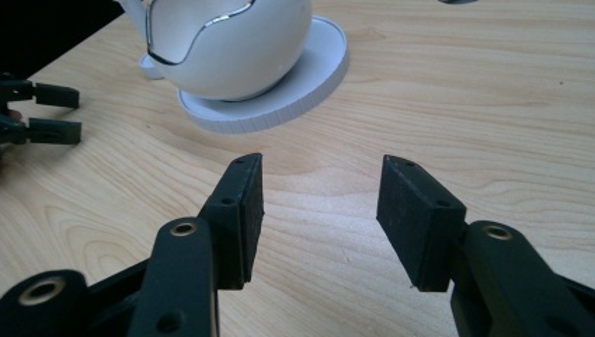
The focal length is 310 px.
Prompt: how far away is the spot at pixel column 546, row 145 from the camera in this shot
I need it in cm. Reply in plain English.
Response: The depth is 17.6 centimeters.

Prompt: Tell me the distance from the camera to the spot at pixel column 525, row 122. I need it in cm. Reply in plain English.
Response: 18.9 centimeters, roughly.

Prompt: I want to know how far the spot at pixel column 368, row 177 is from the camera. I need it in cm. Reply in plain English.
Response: 19.4 centimeters from the camera.

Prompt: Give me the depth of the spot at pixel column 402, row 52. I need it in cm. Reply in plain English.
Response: 26.6 centimeters from the camera.

